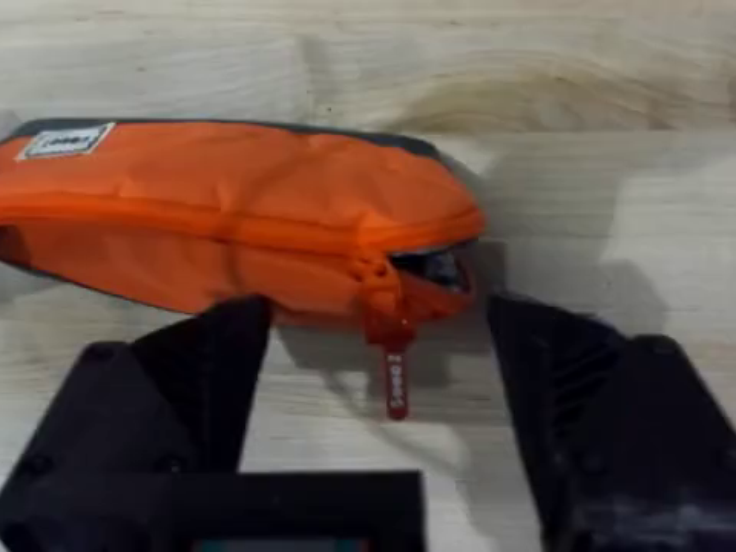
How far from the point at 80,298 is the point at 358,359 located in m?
0.148

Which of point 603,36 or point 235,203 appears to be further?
point 603,36

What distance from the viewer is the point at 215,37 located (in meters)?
0.259

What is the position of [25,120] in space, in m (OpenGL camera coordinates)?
(-0.172, 0.078, -0.282)

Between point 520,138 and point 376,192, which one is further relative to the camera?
point 520,138

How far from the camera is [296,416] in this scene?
0.932 feet

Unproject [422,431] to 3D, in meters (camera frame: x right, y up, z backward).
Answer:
(0.027, -0.076, -0.274)

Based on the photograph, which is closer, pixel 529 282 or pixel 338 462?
pixel 529 282

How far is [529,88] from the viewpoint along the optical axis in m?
0.241

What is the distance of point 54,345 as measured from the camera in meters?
0.301

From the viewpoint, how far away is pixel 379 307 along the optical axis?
7.22 inches

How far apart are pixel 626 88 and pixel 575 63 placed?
24 mm

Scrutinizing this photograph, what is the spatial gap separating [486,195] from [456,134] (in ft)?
0.101

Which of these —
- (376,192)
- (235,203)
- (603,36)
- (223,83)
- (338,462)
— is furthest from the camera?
(338,462)

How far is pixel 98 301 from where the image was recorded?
0.291 meters

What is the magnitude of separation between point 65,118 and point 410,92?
16.5cm

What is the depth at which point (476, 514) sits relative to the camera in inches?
10.89

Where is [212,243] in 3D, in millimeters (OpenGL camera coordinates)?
(-58, 12, -209)

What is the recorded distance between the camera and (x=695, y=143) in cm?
23.4

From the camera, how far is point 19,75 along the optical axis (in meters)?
0.279

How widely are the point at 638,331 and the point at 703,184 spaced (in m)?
0.069

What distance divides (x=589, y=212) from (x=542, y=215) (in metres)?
0.020

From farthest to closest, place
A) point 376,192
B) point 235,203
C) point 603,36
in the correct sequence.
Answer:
point 603,36, point 376,192, point 235,203
